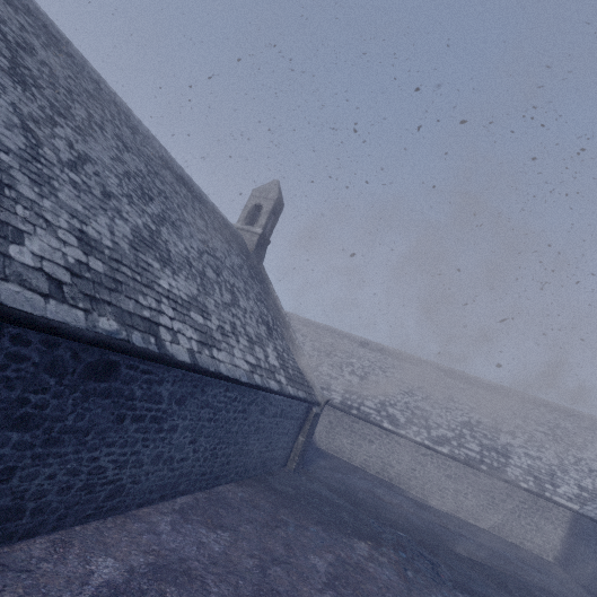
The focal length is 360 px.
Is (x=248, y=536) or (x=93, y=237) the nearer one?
(x=93, y=237)

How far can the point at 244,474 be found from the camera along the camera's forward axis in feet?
37.1

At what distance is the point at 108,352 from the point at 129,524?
3315 mm

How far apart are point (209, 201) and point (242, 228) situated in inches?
142

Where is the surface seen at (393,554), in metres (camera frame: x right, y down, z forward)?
(2.67, 7.22, 10.44)

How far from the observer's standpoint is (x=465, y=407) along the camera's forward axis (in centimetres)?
2572

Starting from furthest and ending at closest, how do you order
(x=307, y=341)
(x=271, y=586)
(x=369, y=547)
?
(x=307, y=341) > (x=369, y=547) > (x=271, y=586)

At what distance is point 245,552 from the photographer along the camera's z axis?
7118 mm

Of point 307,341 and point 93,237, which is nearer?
point 93,237

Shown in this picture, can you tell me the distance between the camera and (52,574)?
4.59 m

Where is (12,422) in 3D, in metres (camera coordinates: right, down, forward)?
(-3.42, 1.49, 4.32)

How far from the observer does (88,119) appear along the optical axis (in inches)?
318

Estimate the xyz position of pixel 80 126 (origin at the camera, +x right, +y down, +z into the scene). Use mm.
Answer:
(-4593, -3617, 7447)

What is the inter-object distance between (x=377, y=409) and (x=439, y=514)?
6.94 m

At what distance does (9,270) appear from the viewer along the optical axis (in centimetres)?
398

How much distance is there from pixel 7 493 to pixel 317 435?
2163 cm

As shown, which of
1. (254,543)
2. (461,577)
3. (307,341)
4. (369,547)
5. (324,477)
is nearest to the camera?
(254,543)

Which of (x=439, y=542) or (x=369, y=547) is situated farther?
(x=439, y=542)

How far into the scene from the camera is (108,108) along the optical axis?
32.3ft

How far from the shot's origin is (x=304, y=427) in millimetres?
15416

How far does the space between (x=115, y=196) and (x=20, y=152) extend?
2174 mm

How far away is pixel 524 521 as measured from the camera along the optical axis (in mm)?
20048

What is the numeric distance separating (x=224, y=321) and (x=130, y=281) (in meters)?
3.77
